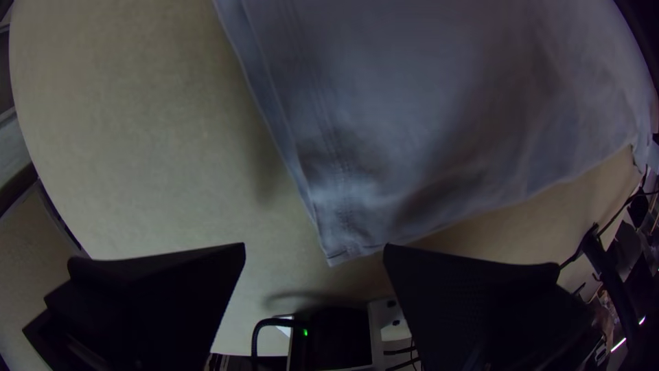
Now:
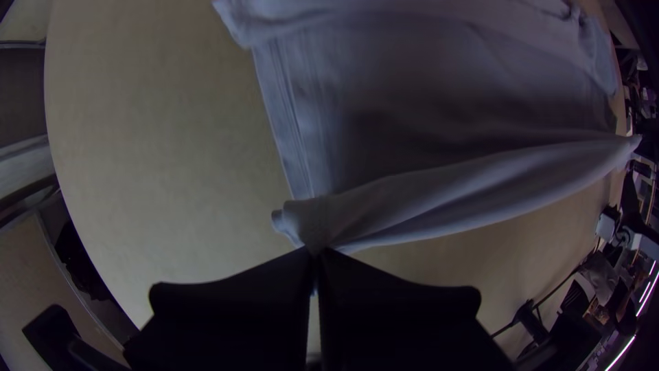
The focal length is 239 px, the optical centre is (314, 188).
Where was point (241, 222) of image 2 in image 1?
[149, 52]
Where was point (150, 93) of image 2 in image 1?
out of view
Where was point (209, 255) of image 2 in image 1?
[121, 126]
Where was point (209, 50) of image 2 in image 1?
out of view
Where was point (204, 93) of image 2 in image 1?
out of view
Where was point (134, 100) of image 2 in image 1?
out of view
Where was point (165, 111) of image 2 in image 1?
out of view
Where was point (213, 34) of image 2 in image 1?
out of view
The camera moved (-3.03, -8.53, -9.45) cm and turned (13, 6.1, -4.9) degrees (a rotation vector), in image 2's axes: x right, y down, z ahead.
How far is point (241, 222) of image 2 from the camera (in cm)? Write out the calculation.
Same point in image 1: (149, 52)
Lens distortion: too large to triangulate
Estimated depth ≈ 18.4 cm
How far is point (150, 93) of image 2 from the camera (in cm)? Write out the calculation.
Same point in image 1: out of view, so can't triangulate
Estimated depth ≈ 15.4 cm
